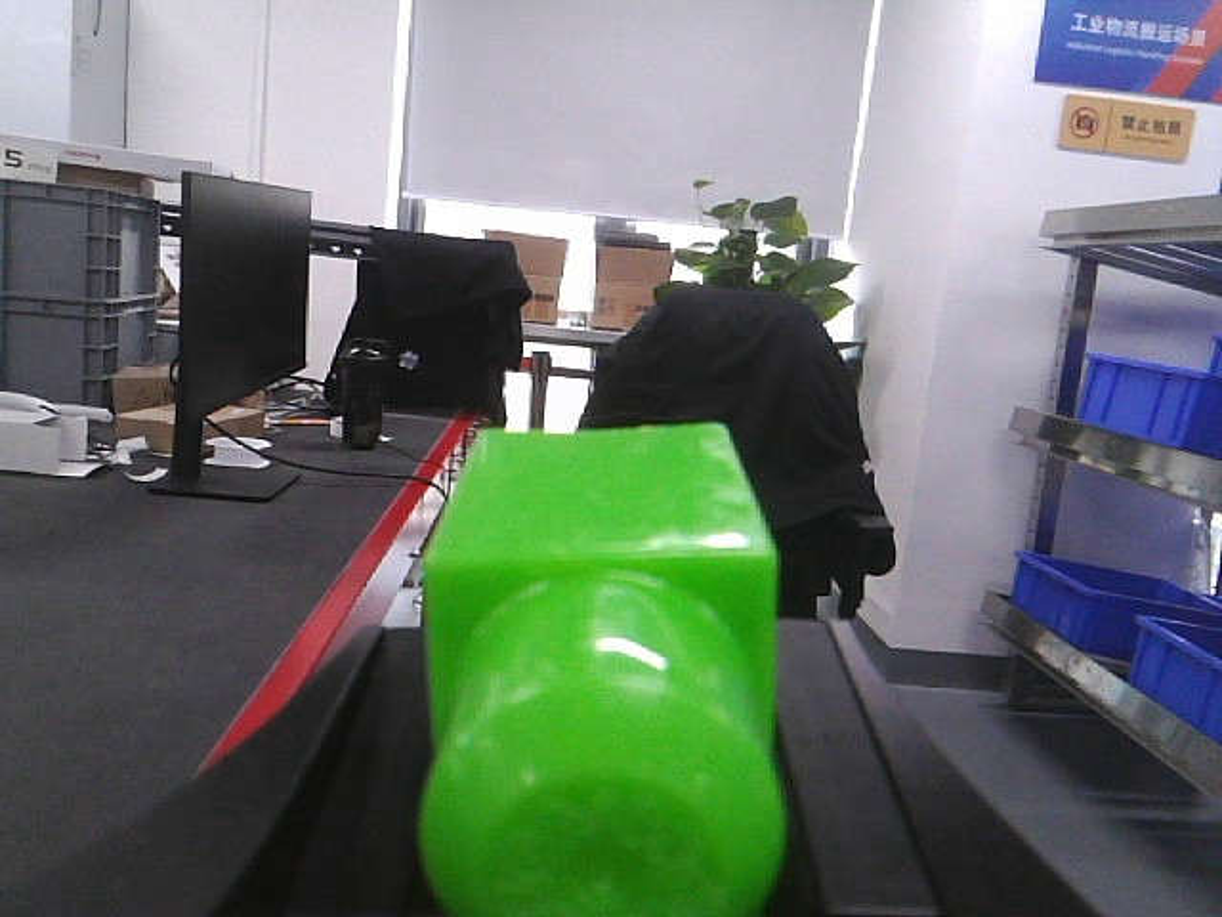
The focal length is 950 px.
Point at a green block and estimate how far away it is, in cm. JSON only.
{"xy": [600, 562], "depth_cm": 8.6}
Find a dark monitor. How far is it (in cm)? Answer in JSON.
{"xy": [243, 287], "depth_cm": 131.9}
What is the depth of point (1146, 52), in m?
2.49
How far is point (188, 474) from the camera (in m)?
1.39
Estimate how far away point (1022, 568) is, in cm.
243.9
